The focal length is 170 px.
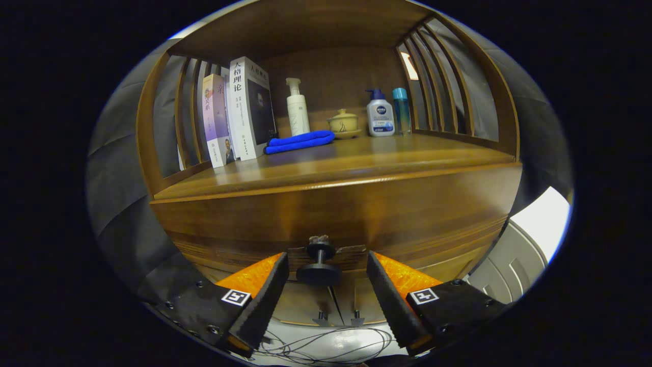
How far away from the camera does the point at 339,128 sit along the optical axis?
13.53 inches

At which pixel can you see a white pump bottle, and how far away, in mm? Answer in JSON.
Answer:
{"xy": [297, 108], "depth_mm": 318}

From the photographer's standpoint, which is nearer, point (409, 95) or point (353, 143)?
point (353, 143)

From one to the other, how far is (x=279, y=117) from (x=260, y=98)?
0.11 meters

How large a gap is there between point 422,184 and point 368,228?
0.200 ft

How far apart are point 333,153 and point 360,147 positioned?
5.1 cm

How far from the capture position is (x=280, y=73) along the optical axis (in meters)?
0.35

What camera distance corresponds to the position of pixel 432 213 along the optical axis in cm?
12.9

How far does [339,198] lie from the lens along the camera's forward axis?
0.12 m

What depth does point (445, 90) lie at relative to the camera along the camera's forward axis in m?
0.21

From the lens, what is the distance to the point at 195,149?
25.7cm

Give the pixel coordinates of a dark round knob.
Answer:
[320,268]

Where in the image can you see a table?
(367, 158)

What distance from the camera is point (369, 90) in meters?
0.32

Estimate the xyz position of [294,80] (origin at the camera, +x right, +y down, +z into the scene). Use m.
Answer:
(-0.083, -0.285, 0.295)

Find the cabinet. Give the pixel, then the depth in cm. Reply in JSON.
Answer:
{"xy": [336, 214], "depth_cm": 13.0}

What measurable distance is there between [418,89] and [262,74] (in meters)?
0.41

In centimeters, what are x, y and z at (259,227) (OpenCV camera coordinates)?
(-6.5, 3.8, 13.8)

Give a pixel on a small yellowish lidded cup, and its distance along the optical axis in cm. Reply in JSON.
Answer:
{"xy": [345, 124], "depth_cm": 33.6}

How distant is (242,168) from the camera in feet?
0.65

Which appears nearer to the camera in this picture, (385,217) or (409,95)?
(385,217)

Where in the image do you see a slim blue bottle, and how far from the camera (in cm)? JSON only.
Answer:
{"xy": [402, 110], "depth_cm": 32.2}

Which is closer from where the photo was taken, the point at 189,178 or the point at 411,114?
the point at 189,178
